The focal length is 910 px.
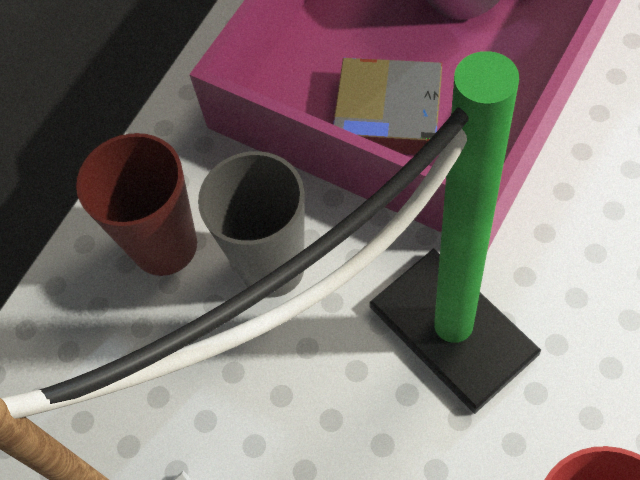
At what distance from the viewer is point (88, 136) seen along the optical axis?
0.980 metres

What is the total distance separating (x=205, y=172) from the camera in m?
0.761

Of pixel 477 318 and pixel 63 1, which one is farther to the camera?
pixel 63 1

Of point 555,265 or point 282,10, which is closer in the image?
point 555,265

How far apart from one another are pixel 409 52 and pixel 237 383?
327 mm

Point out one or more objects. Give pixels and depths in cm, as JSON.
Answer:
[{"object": "cup", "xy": [255, 212], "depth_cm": 68.8}]

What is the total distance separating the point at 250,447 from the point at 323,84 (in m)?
0.318

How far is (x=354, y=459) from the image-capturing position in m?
0.644

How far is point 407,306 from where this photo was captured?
676 millimetres

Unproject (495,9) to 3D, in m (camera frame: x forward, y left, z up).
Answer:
(0.810, -0.156, 0.205)

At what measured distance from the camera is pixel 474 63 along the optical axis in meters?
0.406

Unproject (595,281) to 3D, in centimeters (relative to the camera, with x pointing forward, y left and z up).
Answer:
(68.9, -20.8, -3.1)

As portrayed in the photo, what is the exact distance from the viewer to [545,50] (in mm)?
785

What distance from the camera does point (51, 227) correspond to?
0.984 m

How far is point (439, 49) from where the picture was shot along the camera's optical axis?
2.608 feet

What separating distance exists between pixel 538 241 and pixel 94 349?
1.155 ft

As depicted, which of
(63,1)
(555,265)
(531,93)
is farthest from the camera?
(63,1)

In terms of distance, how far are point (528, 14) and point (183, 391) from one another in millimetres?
441
